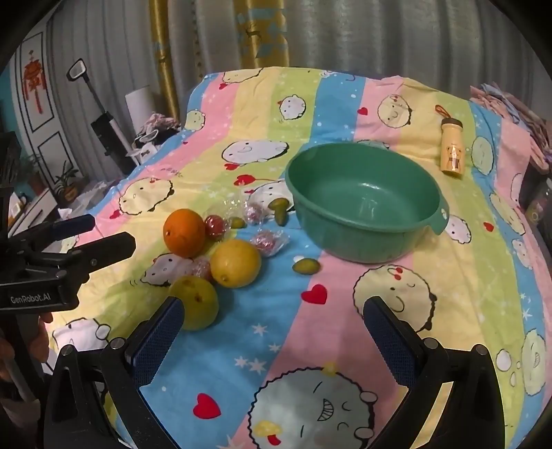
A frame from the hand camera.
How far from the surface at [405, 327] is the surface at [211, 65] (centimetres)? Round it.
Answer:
121 cm
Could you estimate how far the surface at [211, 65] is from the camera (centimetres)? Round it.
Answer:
79 cm
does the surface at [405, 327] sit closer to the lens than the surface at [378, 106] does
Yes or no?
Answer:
Yes
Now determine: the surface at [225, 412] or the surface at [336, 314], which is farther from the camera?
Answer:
The surface at [336, 314]
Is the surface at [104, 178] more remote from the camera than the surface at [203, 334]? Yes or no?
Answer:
Yes
